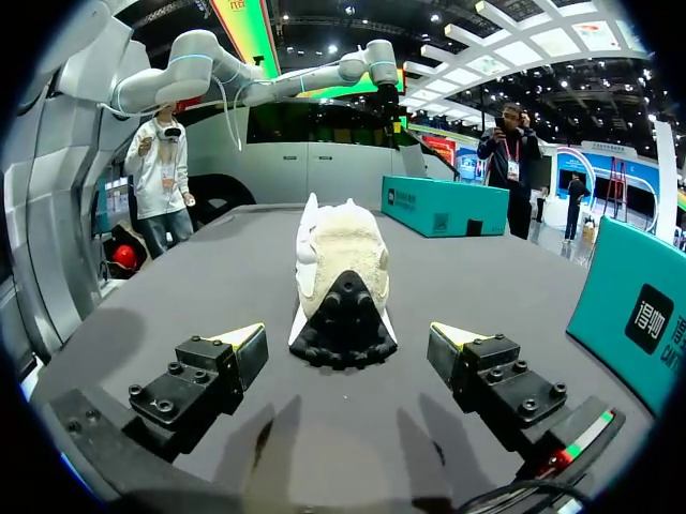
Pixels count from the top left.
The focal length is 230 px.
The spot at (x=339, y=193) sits 270 centimeters from the camera.
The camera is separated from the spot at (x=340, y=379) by 15 centimeters.
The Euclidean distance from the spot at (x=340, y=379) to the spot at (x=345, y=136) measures 278 centimeters.
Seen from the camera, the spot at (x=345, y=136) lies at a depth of 252 centimeters.
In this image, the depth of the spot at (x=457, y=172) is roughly 284 centimeters.
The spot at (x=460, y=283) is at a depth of 31 centimeters.
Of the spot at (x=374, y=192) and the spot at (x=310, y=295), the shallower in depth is the spot at (x=310, y=295).
